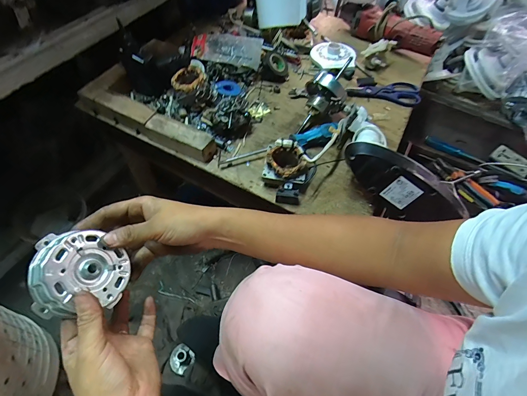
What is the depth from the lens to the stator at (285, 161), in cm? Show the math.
Edges: (266, 166), (309, 166)
Physical size parallel to the image plane ≈ 7.5 cm
Size in the image = 309 − 266 = 43 px
Focal length ≈ 290 px
Distance from the camera = focal length × physical size / size in the image = 290 × 7.5 / 43 = 50.6 cm
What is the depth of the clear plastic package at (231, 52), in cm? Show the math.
Edges: (191, 44), (261, 55)
Physical size parallel to the image plane ≈ 15.7 cm
Size in the image = √((261 − 191)² + (55 − 44)²) = 71 px
Distance from the camera = focal length × physical size / size in the image = 290 × 15.7 / 71 = 64.1 cm
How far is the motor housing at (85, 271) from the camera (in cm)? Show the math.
Edges: (27, 274), (131, 274)
Physical size parallel to the image plane ≈ 10.2 cm
Size in the image = 131 − 27 = 104 px
Distance from the camera = focal length × physical size / size in the image = 290 × 10.2 / 104 = 28.4 cm
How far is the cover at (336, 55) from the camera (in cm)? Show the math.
Edges: (309, 56), (356, 54)
Physical size parallel to the image plane ≈ 11.2 cm
Size in the image = √((356 − 309)² + (56 − 54)²) = 47 px
Distance from the camera = focal length × physical size / size in the image = 290 × 11.2 / 47 = 69.1 cm
